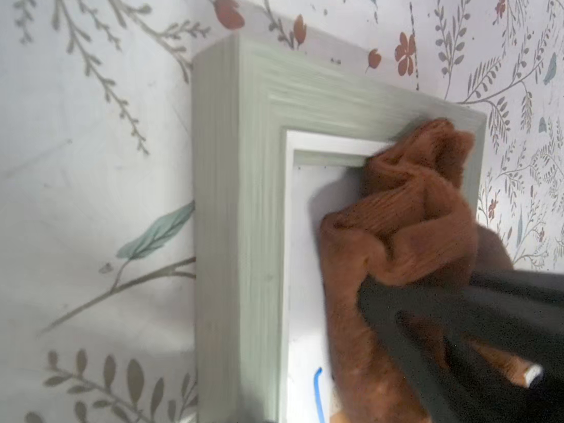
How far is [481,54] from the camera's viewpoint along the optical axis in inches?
8.46

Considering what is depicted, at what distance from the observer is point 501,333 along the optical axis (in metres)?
0.10

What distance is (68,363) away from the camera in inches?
2.93

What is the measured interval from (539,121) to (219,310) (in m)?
0.31

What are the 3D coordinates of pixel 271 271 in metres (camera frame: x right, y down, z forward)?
(-0.003, 0.015, 0.091)

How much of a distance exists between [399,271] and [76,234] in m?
0.09

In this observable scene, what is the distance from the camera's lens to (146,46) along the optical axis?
84 mm

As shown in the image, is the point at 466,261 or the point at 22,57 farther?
the point at 466,261

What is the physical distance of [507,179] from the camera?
267 millimetres

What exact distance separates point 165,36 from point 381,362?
0.12 m

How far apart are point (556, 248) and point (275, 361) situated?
405 mm

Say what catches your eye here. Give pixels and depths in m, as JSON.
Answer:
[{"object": "cloth", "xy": [407, 239], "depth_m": 0.113}]

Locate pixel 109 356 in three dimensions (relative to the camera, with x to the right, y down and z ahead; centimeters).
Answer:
(-4.4, 3.4, 8.1)

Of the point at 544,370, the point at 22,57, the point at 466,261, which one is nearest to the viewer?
the point at 22,57

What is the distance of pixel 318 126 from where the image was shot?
0.10 m

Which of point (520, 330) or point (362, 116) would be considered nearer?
point (520, 330)

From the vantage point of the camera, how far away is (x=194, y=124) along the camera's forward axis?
3.65 inches

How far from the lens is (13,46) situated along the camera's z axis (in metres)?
0.07
